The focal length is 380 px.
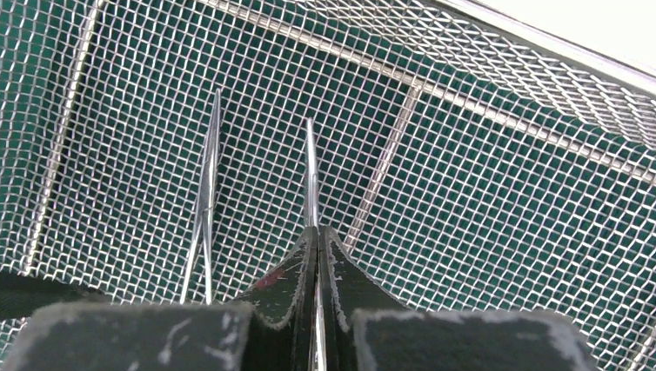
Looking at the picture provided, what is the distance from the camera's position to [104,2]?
17.7 cm

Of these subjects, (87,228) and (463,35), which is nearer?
(463,35)

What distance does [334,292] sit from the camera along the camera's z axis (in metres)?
0.08

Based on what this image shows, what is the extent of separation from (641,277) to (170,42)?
0.25 m

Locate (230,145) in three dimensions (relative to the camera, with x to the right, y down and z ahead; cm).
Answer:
(-4.7, -1.9, 18.2)

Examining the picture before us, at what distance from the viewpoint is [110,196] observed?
0.19 meters

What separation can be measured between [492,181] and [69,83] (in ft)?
0.69

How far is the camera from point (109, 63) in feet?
0.60

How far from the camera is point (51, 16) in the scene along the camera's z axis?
0.579 feet

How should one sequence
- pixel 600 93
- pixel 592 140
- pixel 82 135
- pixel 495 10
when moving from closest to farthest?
pixel 495 10, pixel 600 93, pixel 592 140, pixel 82 135

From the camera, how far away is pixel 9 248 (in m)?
0.20

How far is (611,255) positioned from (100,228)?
0.25 meters

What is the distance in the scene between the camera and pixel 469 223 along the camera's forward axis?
17.7 centimetres

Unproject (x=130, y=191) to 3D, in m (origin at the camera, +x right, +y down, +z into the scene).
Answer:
(-0.102, 0.003, 0.192)

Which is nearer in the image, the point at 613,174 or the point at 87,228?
the point at 613,174

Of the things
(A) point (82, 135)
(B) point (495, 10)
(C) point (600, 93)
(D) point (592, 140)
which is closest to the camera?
(B) point (495, 10)

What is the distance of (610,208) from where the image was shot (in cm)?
17.1

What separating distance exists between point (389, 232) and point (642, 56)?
13.4cm

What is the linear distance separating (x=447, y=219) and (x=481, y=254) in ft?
0.08

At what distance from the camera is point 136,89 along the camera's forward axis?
18.2cm

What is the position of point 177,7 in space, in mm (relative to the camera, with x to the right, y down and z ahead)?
(-71, -84, 175)

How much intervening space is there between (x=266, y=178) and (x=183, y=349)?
156 mm
